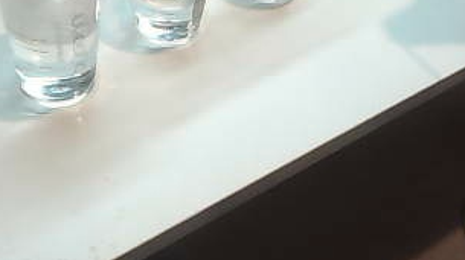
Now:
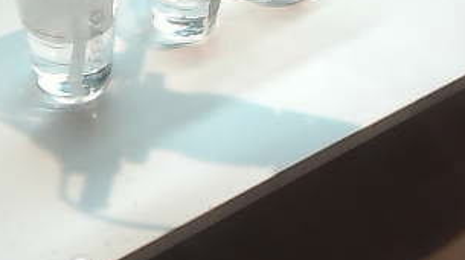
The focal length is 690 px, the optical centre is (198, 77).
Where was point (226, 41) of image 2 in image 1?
[211, 45]
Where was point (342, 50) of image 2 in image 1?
[326, 53]
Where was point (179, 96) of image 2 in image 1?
[164, 99]
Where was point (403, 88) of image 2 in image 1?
[387, 90]
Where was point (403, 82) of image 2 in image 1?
[387, 84]
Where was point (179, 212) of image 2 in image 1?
[165, 215]
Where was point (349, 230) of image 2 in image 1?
[337, 231]
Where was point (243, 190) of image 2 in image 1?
[228, 193]
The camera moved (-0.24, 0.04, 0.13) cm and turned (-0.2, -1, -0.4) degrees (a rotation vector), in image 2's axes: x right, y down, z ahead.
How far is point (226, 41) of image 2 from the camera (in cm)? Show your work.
Match in image 1: (211, 45)
Lens distortion: small
With the camera's turn undone = (211, 45) rotated by (0.2, 1, 0.4) degrees = (223, 43)
Parallax in x = 223 - 226 = -3 px, too small to triangulate
Depth by eye ≈ 65.2 cm
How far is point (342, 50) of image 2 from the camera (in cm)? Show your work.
Match in image 1: (326, 53)
Lens distortion: small
With the camera's turn undone = (326, 53) rotated by (0.2, 1, 0.4) degrees = (339, 51)
Parallax in x = 339 - 342 = -3 px, too small to triangulate
Depth by eye ≈ 65.8 cm
